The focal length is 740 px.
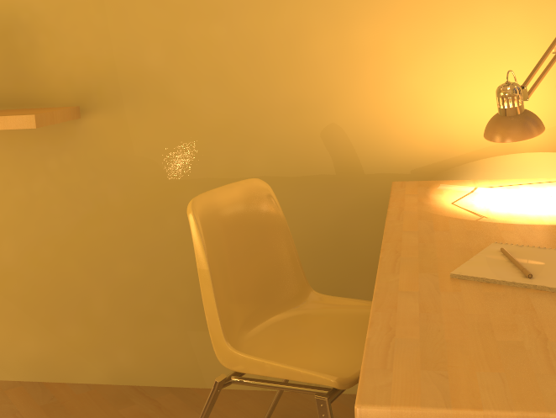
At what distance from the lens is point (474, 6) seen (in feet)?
7.03

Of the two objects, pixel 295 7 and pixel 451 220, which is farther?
pixel 295 7

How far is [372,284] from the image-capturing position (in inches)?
93.6

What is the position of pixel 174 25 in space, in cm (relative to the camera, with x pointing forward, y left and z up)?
(231, 33, 58)

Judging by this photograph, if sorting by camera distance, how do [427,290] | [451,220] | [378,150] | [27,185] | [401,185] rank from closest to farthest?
[427,290] < [451,220] < [401,185] < [378,150] < [27,185]

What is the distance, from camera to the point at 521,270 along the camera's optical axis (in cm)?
126

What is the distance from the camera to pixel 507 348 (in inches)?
38.6

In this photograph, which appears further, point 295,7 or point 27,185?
point 27,185

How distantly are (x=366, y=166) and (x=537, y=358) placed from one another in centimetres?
139

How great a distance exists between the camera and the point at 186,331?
8.30 feet

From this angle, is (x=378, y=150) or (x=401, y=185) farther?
(x=378, y=150)

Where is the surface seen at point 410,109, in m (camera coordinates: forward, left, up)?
(2.24, -0.40, 0.30)

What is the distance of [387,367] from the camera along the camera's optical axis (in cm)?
94

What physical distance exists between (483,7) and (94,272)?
1512 millimetres

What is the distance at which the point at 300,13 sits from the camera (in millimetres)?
2234

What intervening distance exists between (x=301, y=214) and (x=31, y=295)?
101cm

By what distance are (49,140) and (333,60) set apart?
0.99 metres

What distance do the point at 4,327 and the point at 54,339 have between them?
7.5 inches

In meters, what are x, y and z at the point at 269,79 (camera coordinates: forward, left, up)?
(2.29, 0.03, 0.40)

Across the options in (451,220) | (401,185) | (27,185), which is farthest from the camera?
(27,185)

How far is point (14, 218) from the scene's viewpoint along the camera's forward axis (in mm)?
2555

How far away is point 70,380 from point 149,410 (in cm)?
39

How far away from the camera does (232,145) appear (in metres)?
2.36
